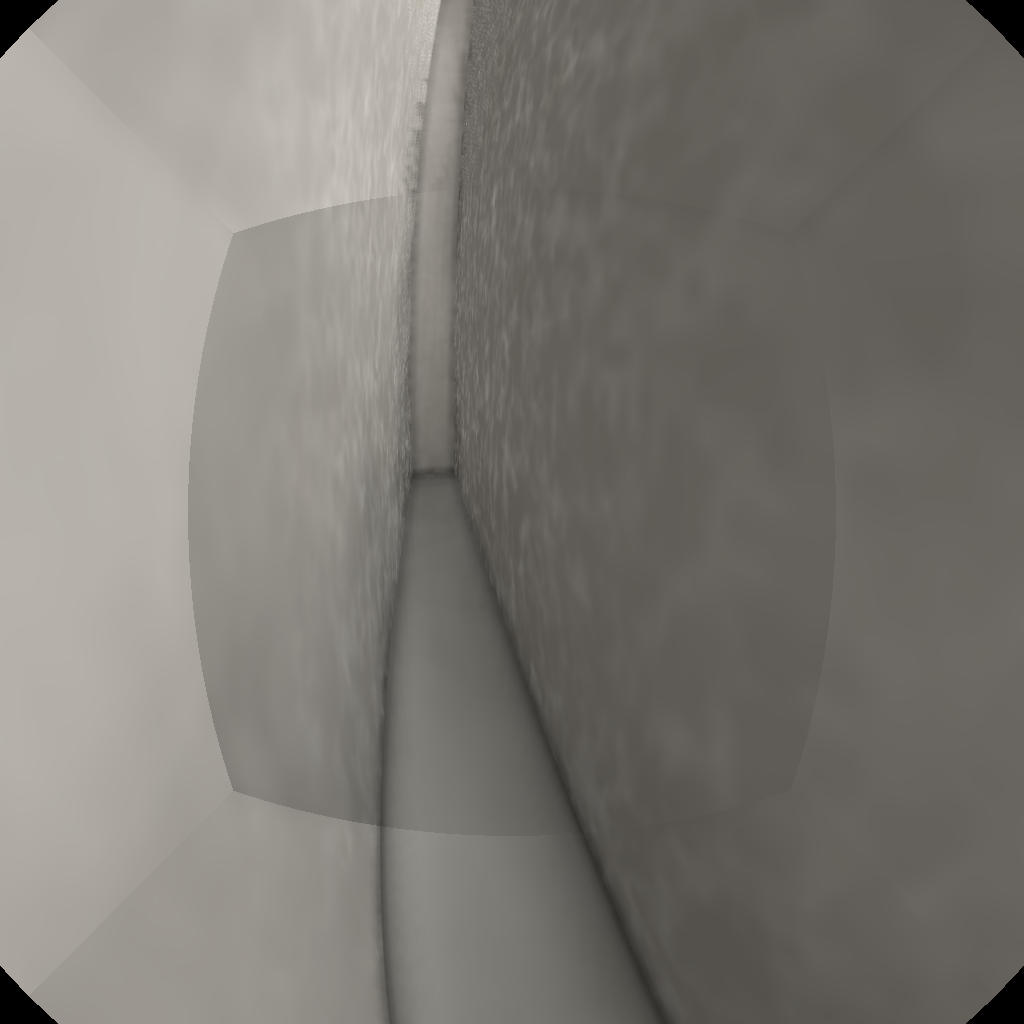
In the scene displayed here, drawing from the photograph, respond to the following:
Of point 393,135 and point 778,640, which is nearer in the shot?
point 778,640

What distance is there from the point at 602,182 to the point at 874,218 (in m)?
0.225

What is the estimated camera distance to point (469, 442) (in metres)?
1.181

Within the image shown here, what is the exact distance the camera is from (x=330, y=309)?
0.288 meters

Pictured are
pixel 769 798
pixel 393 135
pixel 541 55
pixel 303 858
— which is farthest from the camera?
pixel 393 135

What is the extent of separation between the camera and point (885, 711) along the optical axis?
0.074 metres

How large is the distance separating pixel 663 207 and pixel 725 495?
0.154 meters

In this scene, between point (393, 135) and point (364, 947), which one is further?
point (393, 135)

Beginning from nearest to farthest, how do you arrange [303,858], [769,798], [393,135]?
[769,798] → [303,858] → [393,135]

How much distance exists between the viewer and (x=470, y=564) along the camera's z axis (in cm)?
94.9

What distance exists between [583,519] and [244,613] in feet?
0.812

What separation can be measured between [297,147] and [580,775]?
1.741ft

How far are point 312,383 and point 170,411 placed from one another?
176 mm

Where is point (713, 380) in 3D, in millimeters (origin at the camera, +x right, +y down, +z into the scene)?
(86, -56, 156)

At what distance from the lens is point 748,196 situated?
10.9 centimetres

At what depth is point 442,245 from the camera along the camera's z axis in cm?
160.9

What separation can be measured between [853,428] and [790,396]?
2.9 cm

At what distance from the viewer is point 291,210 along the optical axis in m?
0.166

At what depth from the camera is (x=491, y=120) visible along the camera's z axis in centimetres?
63.5

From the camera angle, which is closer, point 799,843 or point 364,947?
point 799,843

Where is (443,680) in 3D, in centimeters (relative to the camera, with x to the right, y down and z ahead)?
(-9.9, 24.3, 55.6)

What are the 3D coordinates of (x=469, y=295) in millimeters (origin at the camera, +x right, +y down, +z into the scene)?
(-124, -631, 1085)

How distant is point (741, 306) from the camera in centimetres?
13.1
